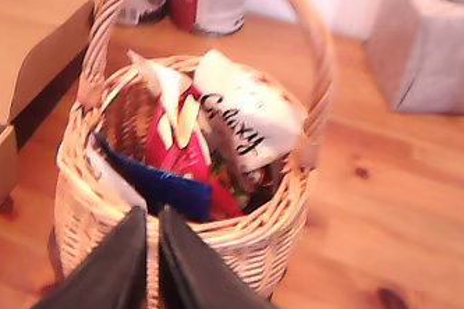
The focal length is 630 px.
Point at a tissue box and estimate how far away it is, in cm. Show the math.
Location: (436, 49)
Opposite edges: (411, 112), (452, 2)
Span in the image = √((452 - 411)² + (112 - 2)²) = 117 px
Real span ≈ 13.0 cm
Depth = focal length × real span / span in the image = 630 × 13.0 / 117 = 70.0 cm
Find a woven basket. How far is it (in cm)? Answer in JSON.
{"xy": [254, 242], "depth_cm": 39.2}
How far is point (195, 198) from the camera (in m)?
0.391
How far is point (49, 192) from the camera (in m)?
0.580
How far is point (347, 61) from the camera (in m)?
0.788
